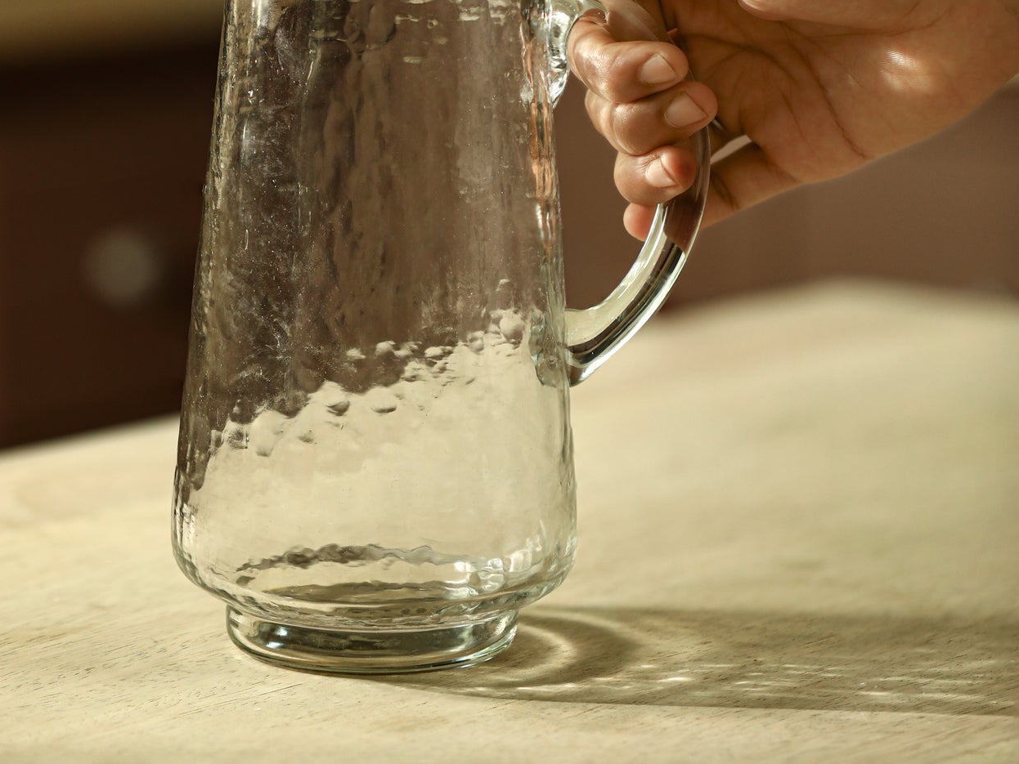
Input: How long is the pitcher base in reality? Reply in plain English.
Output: Approximately 8.0 cm.
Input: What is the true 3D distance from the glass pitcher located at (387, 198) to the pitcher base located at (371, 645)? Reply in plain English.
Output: roughly 13.3 cm
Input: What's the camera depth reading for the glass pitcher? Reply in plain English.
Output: The glass pitcher sits about 67.2 cm away.
